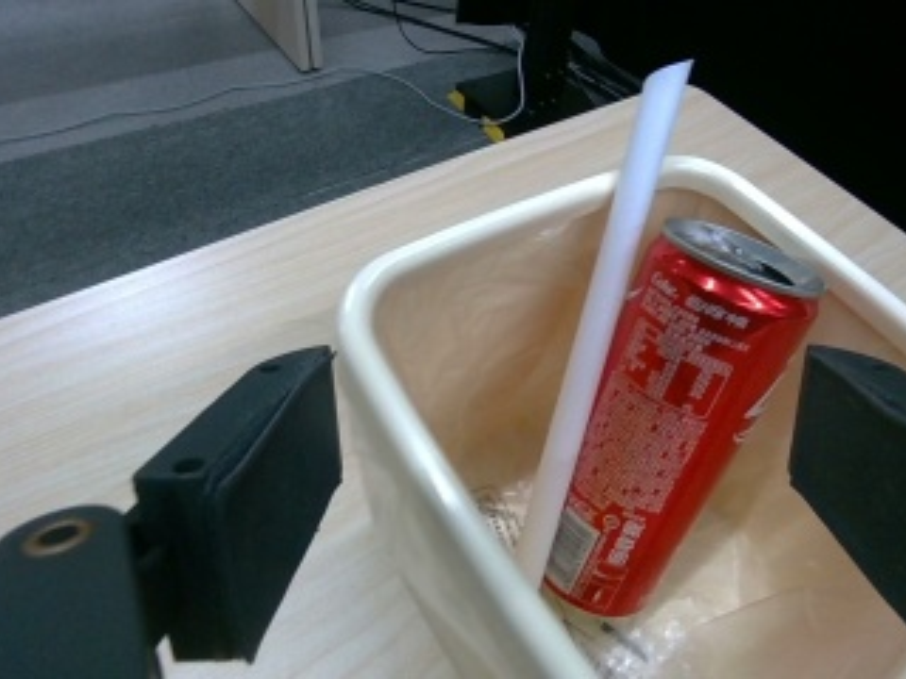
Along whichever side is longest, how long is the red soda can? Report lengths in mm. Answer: 148
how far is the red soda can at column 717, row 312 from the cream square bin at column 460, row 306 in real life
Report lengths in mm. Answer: 80
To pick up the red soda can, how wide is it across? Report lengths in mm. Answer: 49
